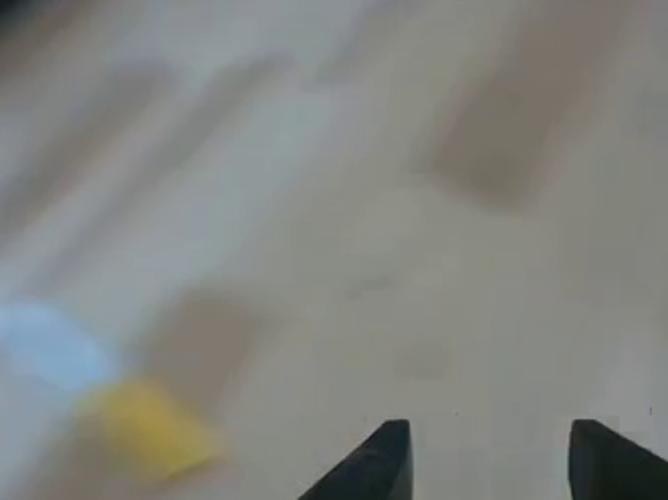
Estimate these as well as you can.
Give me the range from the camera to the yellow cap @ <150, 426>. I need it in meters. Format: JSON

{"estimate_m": 0.196}

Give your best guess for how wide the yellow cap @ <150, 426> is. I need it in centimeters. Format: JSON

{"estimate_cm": 2.1}

